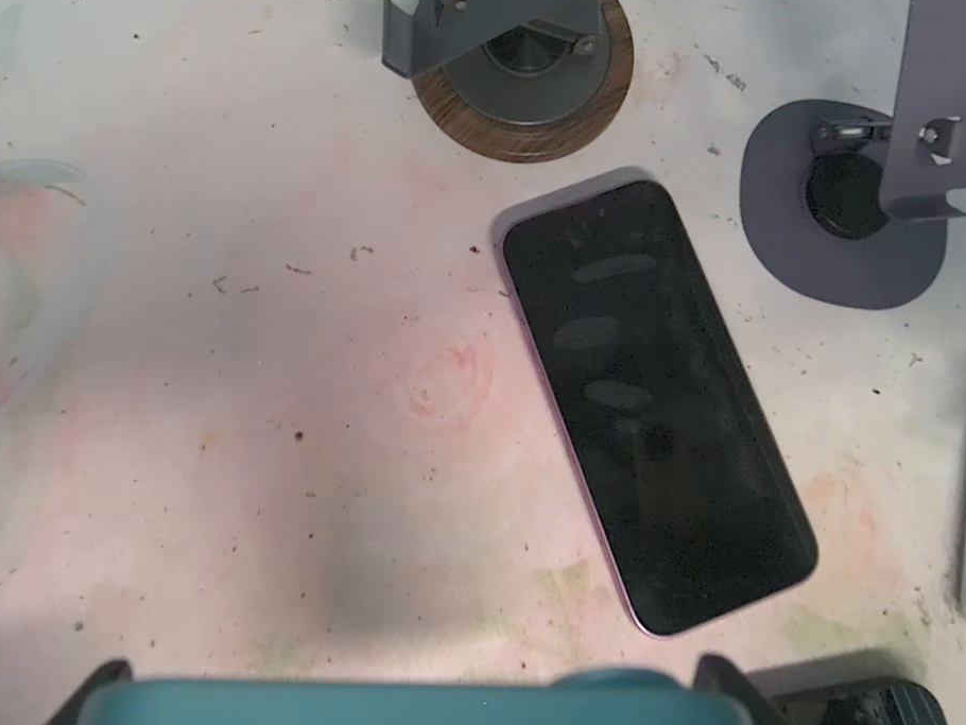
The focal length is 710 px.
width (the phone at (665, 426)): 7.1 cm
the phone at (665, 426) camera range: 25.9 cm
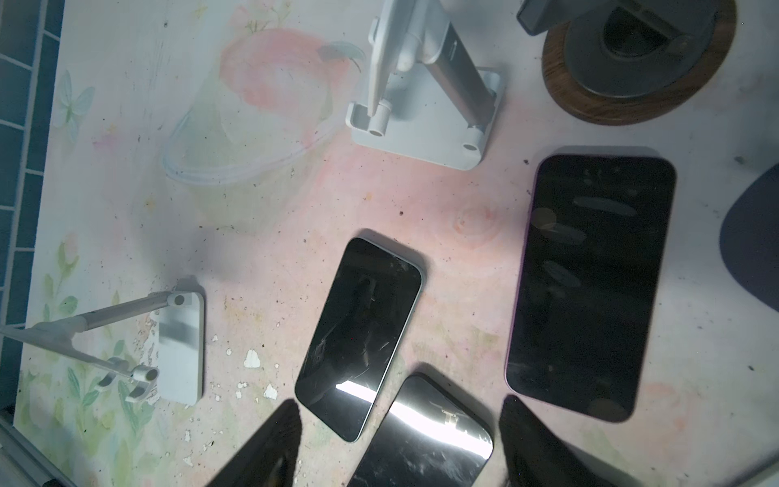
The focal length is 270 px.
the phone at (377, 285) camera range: 21.7 cm
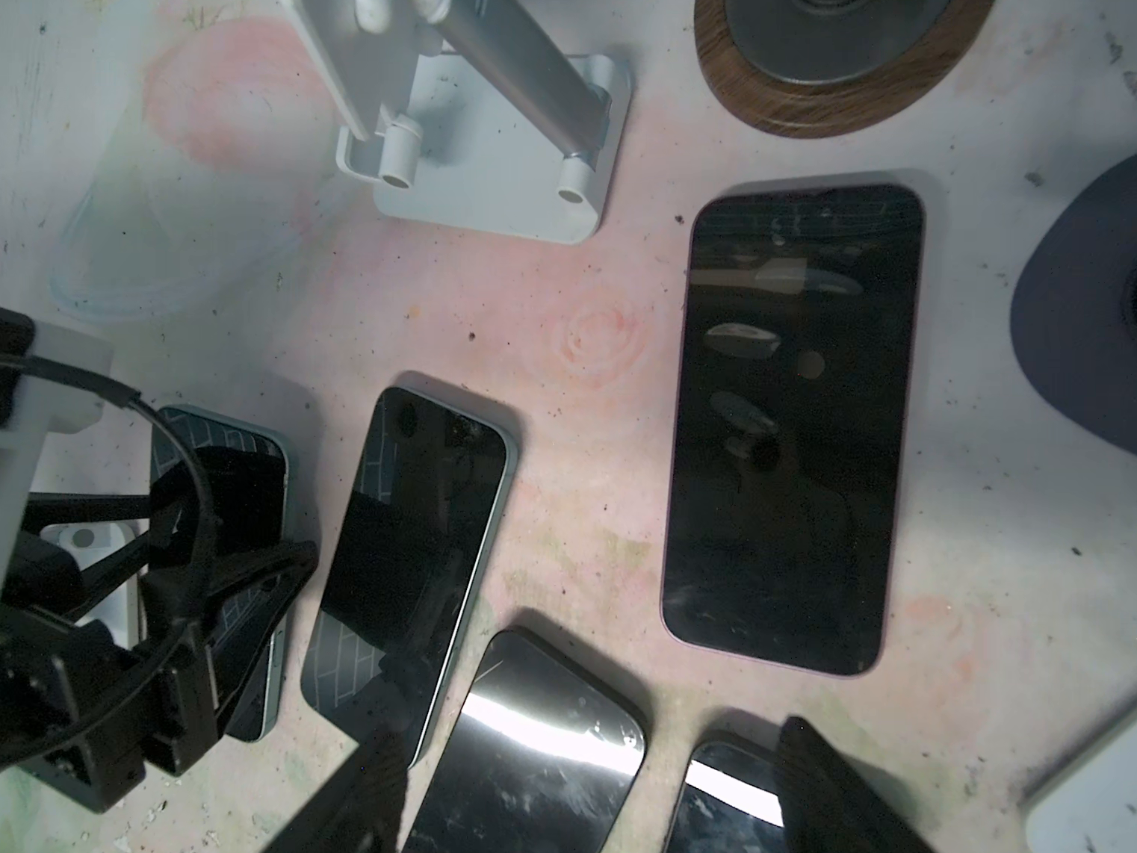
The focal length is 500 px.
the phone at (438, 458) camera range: 21.3 cm
